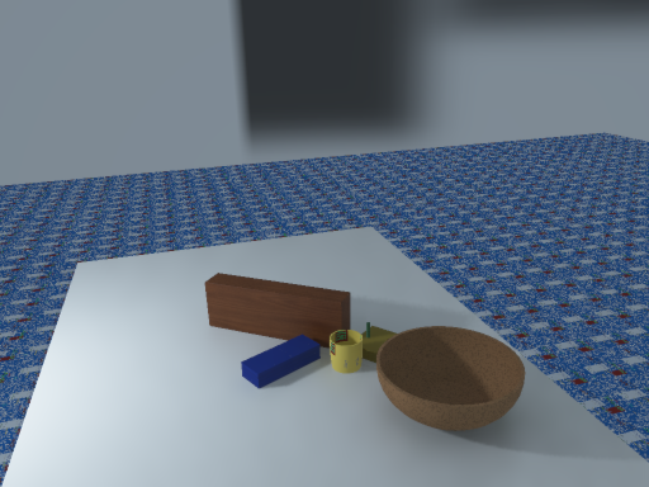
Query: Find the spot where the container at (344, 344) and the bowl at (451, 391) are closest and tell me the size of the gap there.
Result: About 0.041m.
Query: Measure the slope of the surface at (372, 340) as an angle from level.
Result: About 3 deg.
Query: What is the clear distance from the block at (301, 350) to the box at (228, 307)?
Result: About 0.010m.
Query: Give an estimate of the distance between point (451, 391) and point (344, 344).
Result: About 0.155m.
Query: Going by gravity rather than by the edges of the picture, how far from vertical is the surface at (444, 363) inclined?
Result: About 44 deg.
